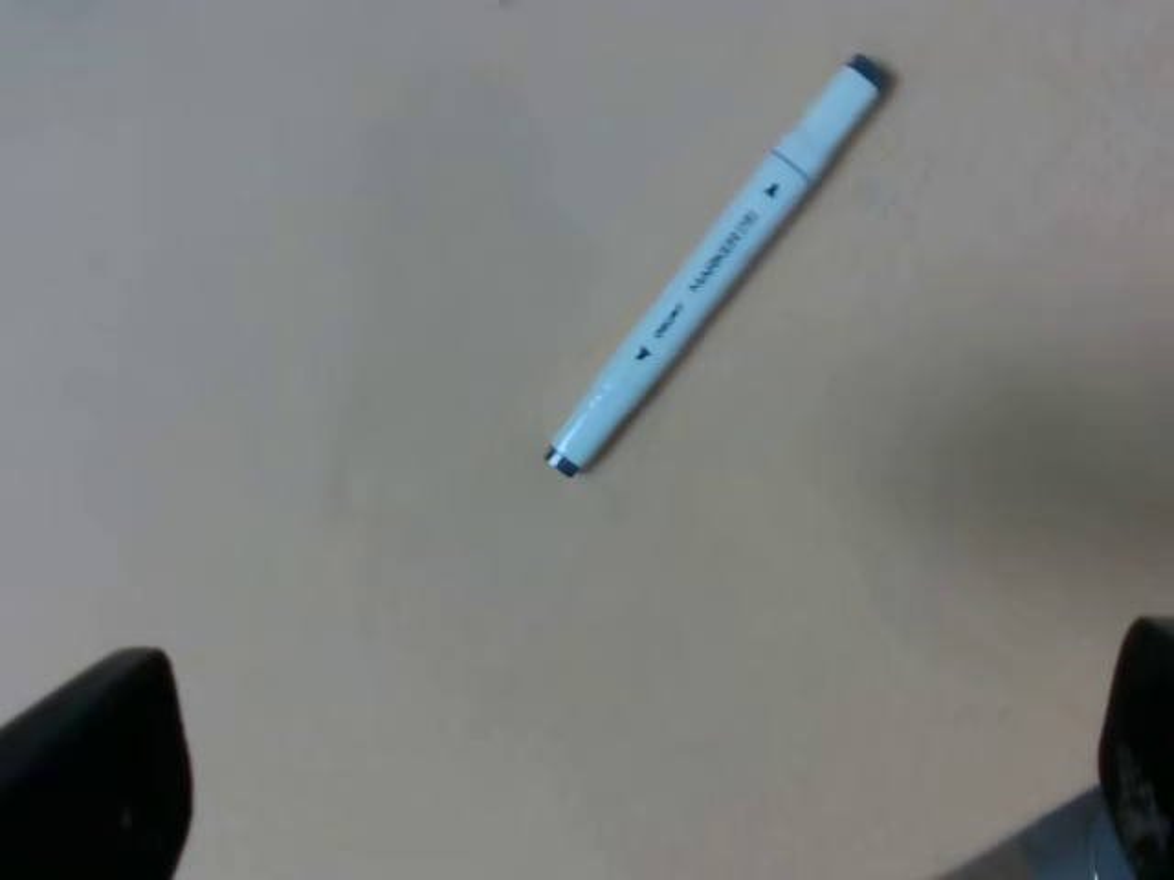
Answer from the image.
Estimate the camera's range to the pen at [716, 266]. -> About 33.1 centimeters.
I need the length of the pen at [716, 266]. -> About 15.2 centimeters.
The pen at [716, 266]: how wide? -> About 1.6 centimeters.
